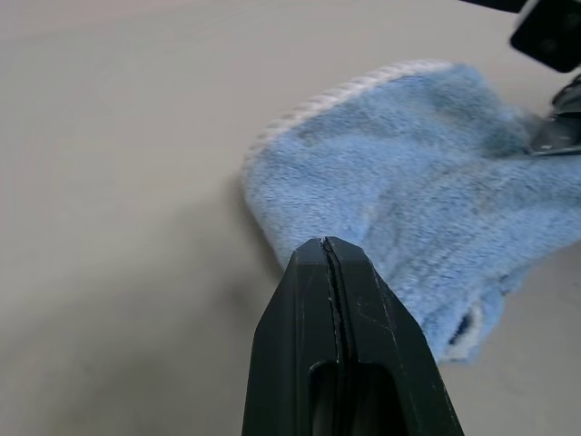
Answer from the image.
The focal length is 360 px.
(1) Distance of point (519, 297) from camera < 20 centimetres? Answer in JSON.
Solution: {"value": true}
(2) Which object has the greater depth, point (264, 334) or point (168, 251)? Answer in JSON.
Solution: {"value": "point (168, 251)"}
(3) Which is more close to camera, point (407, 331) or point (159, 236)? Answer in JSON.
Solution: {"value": "point (407, 331)"}
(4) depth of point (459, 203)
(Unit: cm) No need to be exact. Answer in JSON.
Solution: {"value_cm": 13}
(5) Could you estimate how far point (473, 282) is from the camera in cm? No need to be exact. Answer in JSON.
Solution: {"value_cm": 13}
